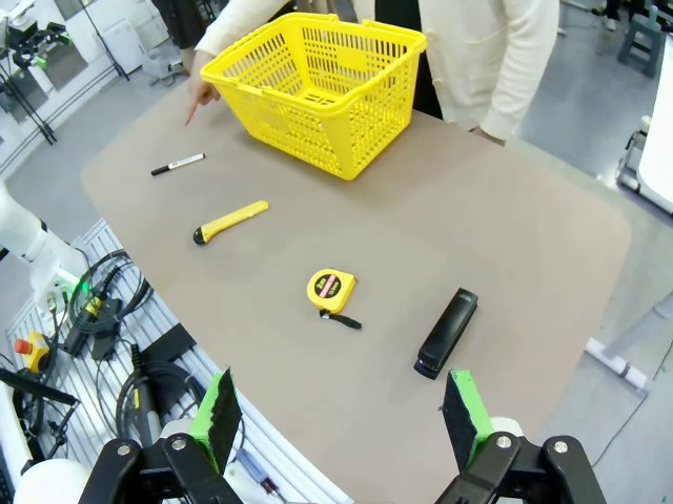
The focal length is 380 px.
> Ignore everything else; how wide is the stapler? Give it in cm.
Roughly 3.2 cm.
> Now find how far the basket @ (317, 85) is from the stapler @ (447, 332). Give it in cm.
Roughly 62.2 cm in a straight line.
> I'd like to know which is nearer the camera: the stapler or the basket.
The closer one is the stapler.
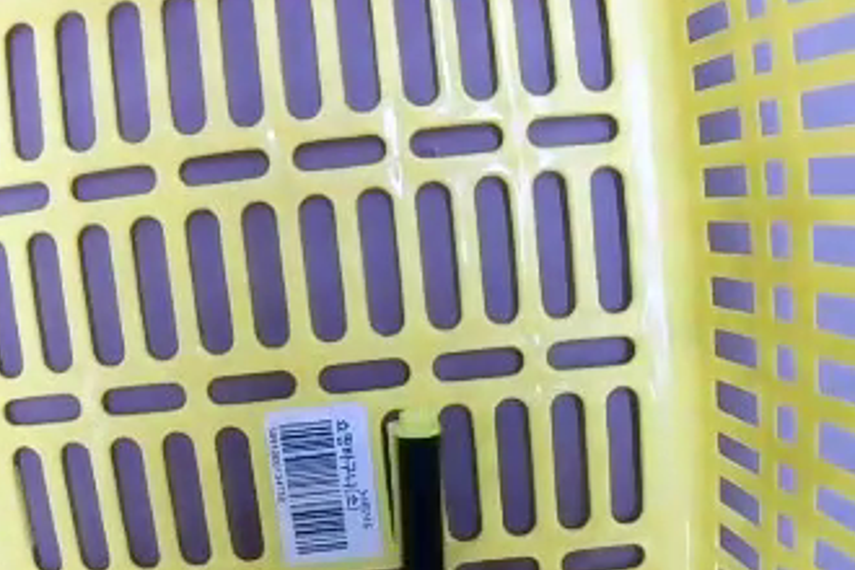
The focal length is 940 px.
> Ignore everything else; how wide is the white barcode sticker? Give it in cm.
Roughly 2.5 cm.
